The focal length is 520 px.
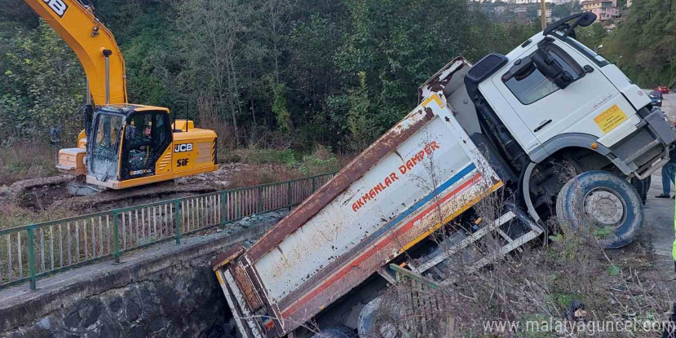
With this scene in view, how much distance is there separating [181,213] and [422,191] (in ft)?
13.1

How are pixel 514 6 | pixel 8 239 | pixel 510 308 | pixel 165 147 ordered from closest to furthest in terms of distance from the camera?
pixel 510 308 → pixel 8 239 → pixel 165 147 → pixel 514 6

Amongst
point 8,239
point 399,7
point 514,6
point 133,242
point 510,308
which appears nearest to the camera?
point 510,308

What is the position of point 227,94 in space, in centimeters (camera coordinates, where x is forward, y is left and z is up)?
(1864, 395, 266)

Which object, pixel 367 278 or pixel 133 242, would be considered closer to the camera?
pixel 367 278

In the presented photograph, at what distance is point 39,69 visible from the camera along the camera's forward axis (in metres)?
15.9

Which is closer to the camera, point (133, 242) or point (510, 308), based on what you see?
point (510, 308)

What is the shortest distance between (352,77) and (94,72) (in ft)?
27.9

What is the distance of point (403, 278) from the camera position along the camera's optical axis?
5.27m

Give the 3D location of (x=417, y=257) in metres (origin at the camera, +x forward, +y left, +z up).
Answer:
(6.13, -0.94, -1.05)

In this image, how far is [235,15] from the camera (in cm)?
1746

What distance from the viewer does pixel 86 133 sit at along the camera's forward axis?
10180 mm

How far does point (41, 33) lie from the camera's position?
59.1 ft

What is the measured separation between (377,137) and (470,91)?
369 inches

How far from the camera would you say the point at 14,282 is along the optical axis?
5.58 meters

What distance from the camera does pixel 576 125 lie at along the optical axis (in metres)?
6.03

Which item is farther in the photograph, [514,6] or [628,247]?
[514,6]

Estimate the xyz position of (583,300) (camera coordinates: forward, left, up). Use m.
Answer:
(3.99, -1.90, -1.02)

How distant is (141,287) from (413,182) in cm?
378

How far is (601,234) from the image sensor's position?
5.41 metres

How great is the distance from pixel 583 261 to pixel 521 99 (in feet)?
8.81

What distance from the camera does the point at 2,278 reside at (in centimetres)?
576

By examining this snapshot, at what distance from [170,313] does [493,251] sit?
4650 millimetres
